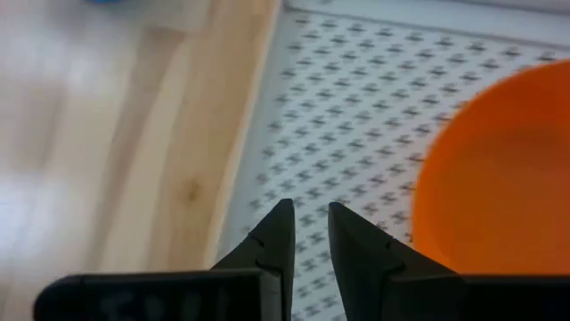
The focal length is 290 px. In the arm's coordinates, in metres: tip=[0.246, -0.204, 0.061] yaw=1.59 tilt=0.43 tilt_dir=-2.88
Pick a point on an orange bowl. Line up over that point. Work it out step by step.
Orange bowl: at (499, 178)
Going straight down, the gripper lands at: (316, 203)
Offset right in the picture ≈ 0.095 m
Offset up in the picture ≈ 0.014 m
Picture right, in the arm's axes = (cos(yaw), sin(yaw)) = (cos(1.59), sin(1.59)) = (-0.019, 1.000)
Picture up, in the arm's axes = (-sin(yaw), cos(yaw)) = (-1.000, -0.019)
Move = offset right · picture right + offset up · picture up = 0.095 · (-0.019, 1.000) + 0.014 · (-1.000, -0.019) = (-0.016, 0.095) m
Target = tip + move = (0.246, -0.204) + (-0.016, 0.095) = (0.230, -0.109) m
Length of the move = √((-0.016)² + 0.095²) = 0.096 m
Lined up to begin with (within 0.02 m)? 0.096 ≥ 0.02, so no
